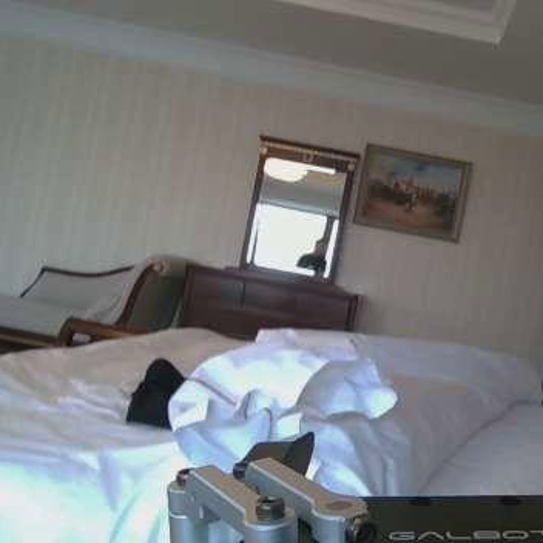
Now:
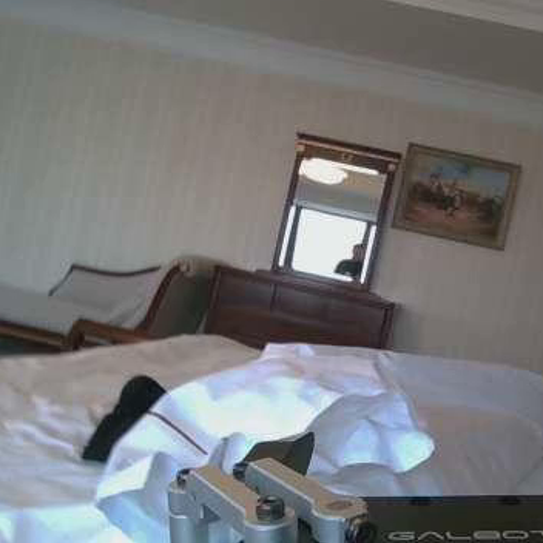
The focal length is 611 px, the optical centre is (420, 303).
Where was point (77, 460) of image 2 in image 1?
[124, 423]
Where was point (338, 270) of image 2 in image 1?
[300, 264]
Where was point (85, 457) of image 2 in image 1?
[129, 420]
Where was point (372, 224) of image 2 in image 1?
[333, 220]
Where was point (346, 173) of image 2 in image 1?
[306, 172]
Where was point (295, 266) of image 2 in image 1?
[259, 262]
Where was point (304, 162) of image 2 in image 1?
[267, 163]
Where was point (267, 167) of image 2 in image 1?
[231, 168]
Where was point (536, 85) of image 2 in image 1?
[483, 88]
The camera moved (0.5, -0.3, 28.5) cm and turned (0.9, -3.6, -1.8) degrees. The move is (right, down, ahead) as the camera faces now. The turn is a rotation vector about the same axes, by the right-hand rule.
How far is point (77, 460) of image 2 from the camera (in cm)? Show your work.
Same point in image 1: (124, 423)
Lens distortion: small
With the camera's turn undone = (124, 423) rotated by (-0.9, 3.6, 1.8) degrees = (166, 421)
Disparity in x = 166 - 77 = 89 px
Pixels from centre = 166 - 420 = -254 px
Depth = (focal length * move right - pixels from centre * move ahead) / disparity = (611 * 0.5 - (-254) * 28.5) / 89 = (305.5 - (-7239)) / 89 = 7544.5 / 89 = 84.8 cm
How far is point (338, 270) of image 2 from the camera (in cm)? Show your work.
Same point in image 1: (300, 264)
Lens distortion: small
With the camera's turn undone = (300, 264) rotated by (-0.9, 3.6, 1.8) degrees = (341, 271)
Disparity in x = 341 - 338 = 3 px, too small to triangulate
Depth by eye ~ 418.1 cm
